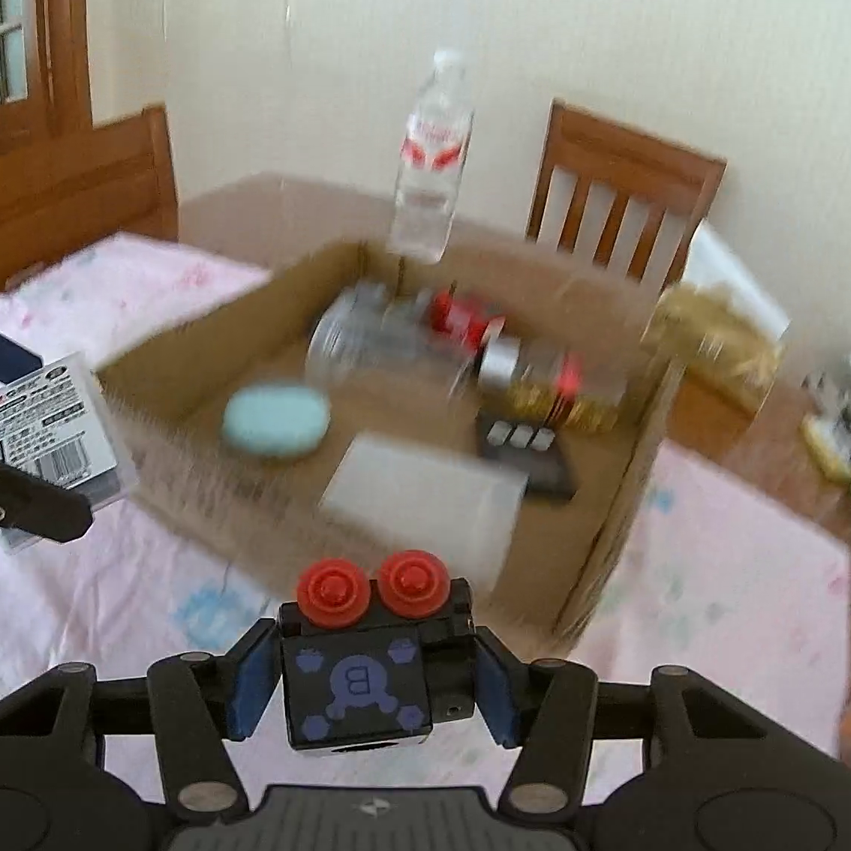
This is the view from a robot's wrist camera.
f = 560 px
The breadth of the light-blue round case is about 5.8 centimetres.
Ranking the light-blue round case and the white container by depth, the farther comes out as the light-blue round case.
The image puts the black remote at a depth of 30.7 centimetres.
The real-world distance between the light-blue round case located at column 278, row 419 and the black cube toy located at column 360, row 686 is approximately 19.9 centimetres.
